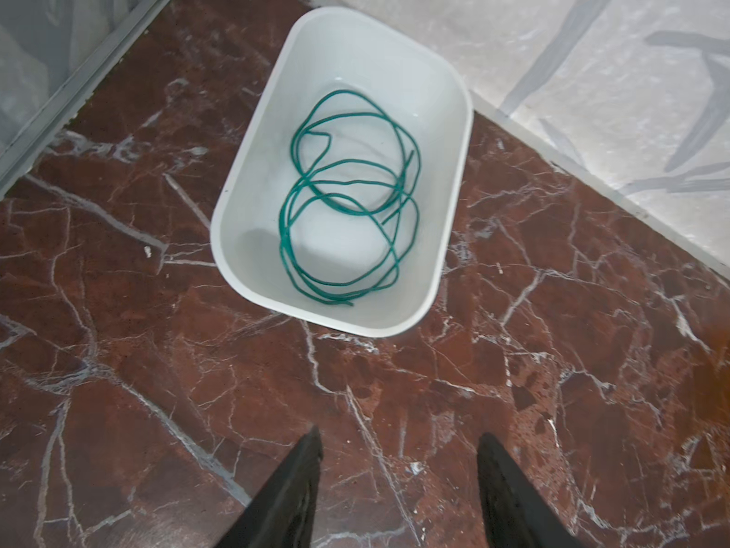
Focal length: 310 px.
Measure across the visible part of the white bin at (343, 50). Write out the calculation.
True span ≈ 16.4 cm
Edge pixels: (244, 137), (455, 207)
Span in pixels = √((455 − 244)² + (207 − 137)²) = 222 px
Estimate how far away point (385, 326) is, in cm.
23.0
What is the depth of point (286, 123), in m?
0.277
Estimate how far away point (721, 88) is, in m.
0.300
